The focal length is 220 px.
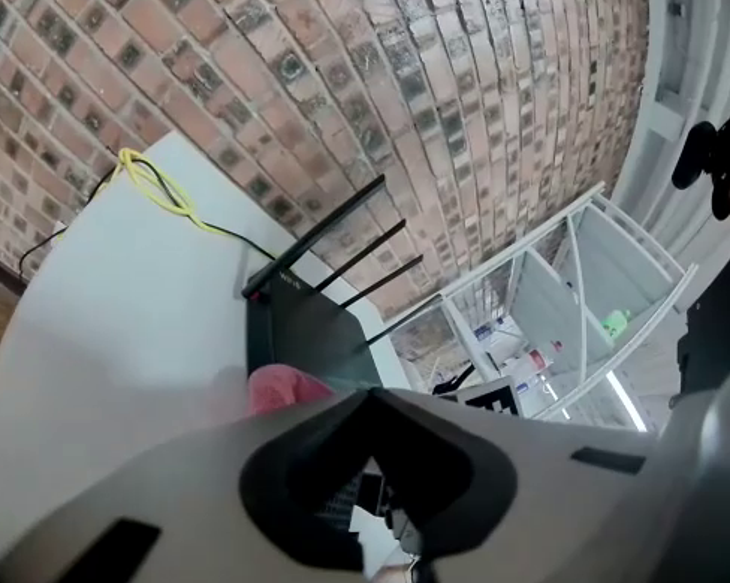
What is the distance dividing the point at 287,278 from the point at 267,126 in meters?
0.28

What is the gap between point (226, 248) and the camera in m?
0.29

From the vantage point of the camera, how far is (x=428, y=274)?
2.847 ft

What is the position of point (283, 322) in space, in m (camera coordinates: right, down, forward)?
(-0.093, 0.036, 0.251)

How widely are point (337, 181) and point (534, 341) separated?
1628 millimetres

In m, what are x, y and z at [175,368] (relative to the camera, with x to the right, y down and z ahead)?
(-0.157, 0.067, 0.155)

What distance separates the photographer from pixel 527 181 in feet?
2.09

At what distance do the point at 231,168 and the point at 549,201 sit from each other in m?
1.15

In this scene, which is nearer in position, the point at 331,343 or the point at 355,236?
the point at 331,343

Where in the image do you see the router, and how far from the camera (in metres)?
(301, 335), 0.269 metres

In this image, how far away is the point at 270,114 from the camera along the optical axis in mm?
315

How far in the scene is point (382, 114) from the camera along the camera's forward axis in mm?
373

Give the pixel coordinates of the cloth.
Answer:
(286, 386)

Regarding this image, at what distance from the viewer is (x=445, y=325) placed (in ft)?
4.63

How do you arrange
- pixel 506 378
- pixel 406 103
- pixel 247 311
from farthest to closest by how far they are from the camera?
pixel 406 103 → pixel 247 311 → pixel 506 378

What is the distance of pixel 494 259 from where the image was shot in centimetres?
86.7

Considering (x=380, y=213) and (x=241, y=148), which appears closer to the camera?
(x=241, y=148)

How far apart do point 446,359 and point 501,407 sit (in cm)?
224.4

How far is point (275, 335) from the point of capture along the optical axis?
228mm
